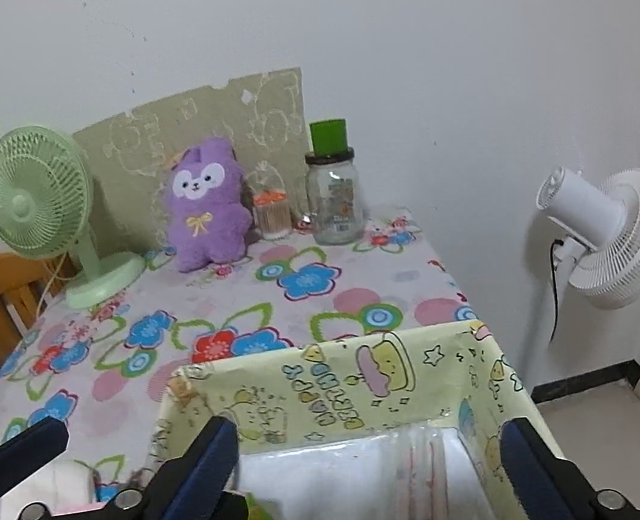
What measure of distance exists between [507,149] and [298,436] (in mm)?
657

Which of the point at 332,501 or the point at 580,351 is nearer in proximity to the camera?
the point at 332,501

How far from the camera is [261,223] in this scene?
0.615 m

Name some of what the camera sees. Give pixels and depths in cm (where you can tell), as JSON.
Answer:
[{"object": "purple plush", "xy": [204, 203], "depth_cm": 56.1}, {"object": "white pack", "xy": [54, 490]}, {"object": "yellow cartoon-print box", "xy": [346, 385], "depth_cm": 21.8}]

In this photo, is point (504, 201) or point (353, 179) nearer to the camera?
point (353, 179)

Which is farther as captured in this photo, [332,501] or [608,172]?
[608,172]

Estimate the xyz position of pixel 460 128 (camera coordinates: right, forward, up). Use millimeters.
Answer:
(250, 632, 254)

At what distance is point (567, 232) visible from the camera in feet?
1.841

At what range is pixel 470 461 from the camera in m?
0.209

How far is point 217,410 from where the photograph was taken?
0.222 meters

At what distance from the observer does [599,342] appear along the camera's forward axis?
890 millimetres

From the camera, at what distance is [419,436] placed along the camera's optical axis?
9.15 inches

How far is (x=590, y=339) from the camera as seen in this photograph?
0.883 metres

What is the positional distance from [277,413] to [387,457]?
0.082 metres

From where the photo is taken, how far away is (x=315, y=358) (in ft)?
0.693

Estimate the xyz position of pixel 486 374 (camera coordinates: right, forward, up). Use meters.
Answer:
(0.094, 0.188, -0.063)

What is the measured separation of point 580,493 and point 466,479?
6.89 inches

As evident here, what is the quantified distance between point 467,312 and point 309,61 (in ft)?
1.590
